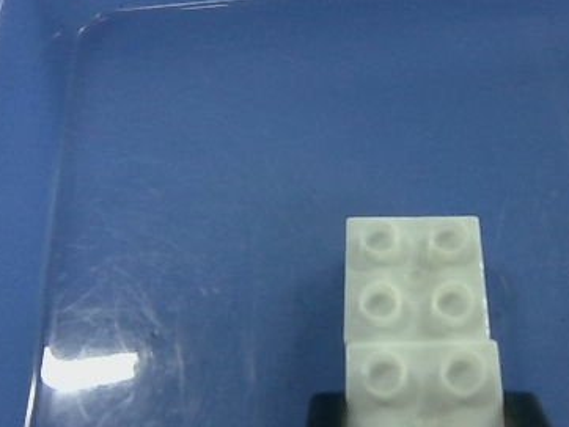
The free white block located at (x=414, y=278) has a width of 0.03 metres.
